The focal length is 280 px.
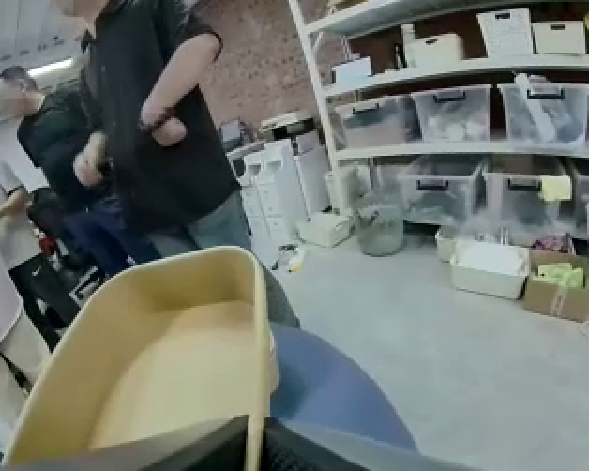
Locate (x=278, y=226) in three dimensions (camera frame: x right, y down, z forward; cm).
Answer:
(-12.4, -7.6, 225.3)

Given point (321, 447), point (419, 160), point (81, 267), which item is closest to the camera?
point (321, 447)

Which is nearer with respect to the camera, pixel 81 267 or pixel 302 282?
pixel 302 282

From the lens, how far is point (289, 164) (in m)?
2.234

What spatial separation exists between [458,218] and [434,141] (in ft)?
1.448

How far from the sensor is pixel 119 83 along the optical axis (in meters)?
0.631

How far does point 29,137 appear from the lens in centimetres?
103.0

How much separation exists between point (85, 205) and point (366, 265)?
1.577 m

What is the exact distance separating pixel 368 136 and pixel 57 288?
204.4cm

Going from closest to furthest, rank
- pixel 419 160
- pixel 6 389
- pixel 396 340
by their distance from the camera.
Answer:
pixel 6 389 → pixel 396 340 → pixel 419 160

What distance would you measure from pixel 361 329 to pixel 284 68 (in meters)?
2.354

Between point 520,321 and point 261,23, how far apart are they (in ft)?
9.613

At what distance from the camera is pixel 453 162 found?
163.3 cm

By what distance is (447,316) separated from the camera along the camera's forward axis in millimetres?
1151

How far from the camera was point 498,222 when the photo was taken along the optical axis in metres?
1.426

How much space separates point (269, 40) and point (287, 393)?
9.636 feet

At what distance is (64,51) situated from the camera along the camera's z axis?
8.559ft

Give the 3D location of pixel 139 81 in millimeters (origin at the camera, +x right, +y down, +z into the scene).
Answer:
(-375, -404, 628)

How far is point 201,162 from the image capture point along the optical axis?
72.1 cm

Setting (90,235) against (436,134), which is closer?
(90,235)

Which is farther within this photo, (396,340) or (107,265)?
(107,265)

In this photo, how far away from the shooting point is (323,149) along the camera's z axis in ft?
8.131

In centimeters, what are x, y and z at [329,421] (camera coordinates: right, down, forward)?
(3.4, 16.0, 21.5)
